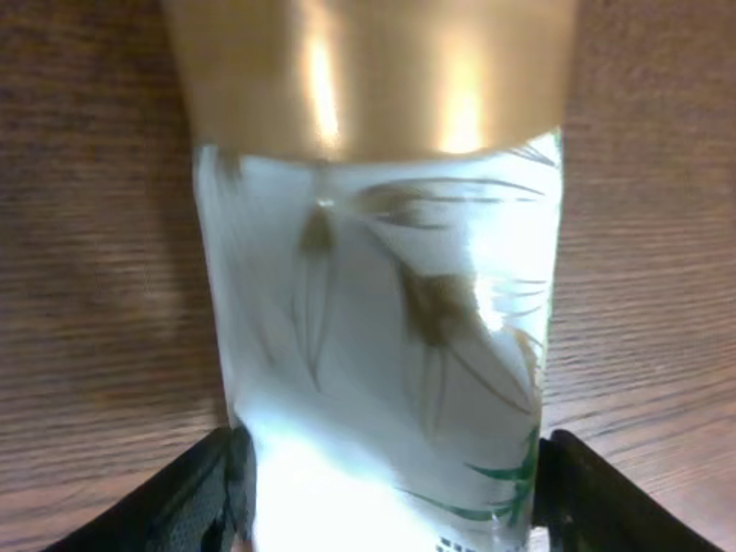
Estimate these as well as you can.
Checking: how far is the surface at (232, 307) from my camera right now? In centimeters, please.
8.6
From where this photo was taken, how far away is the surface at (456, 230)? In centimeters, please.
8.1
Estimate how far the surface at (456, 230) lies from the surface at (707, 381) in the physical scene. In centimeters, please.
14.4
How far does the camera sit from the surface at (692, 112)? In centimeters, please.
12.2
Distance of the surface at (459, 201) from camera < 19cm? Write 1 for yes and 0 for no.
1
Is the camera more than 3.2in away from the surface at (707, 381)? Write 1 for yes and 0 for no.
1
